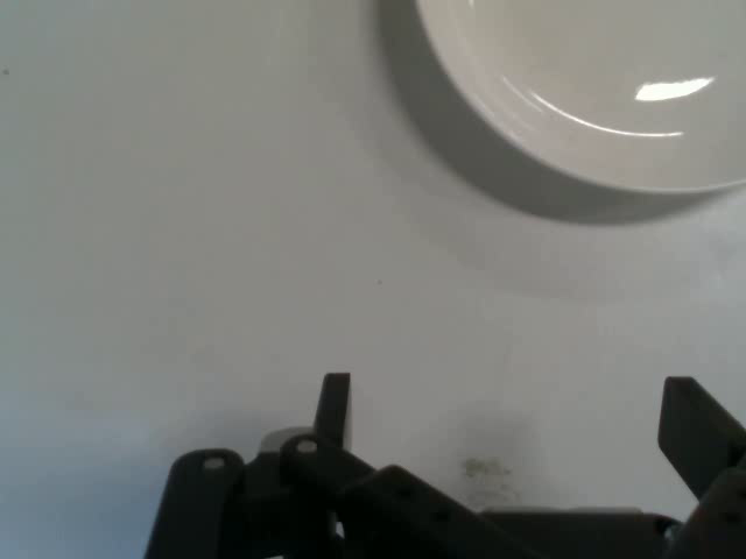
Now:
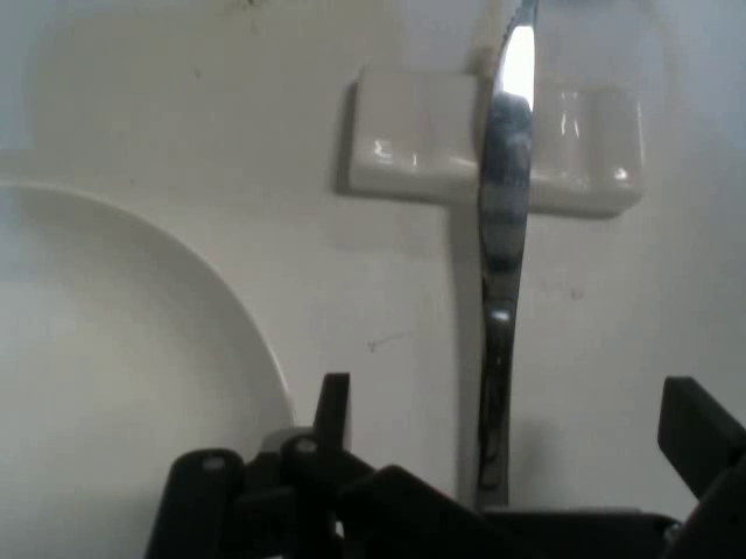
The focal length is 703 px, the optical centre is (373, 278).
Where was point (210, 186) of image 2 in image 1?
out of view
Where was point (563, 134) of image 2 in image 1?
out of view
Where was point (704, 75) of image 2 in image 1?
out of view
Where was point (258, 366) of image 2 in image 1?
out of view
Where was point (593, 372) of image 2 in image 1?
out of view
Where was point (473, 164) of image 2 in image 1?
out of view
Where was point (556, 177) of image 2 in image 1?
out of view
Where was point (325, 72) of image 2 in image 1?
out of view
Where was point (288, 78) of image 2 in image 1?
out of view
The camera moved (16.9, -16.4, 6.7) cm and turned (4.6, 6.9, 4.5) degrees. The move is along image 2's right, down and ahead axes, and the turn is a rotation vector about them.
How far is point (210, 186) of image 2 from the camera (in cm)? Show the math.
In image 1: out of view, so can't triangulate
Depth ≈ 25.6 cm
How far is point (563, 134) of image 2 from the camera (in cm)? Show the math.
In image 1: out of view, so can't triangulate
Depth ≈ 25.5 cm
